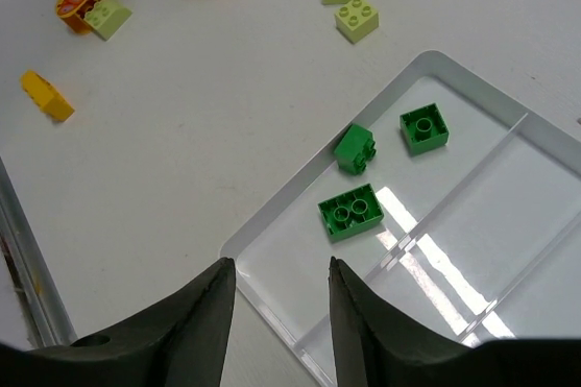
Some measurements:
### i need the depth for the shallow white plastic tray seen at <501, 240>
12.9 inches, roughly.

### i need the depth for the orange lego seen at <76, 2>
19.4 inches, roughly.

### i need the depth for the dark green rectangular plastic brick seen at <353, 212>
13.2 inches, roughly.

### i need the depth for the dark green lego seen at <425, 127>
14.0 inches, roughly.

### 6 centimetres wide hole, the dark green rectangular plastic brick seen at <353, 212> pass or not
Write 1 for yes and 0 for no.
1

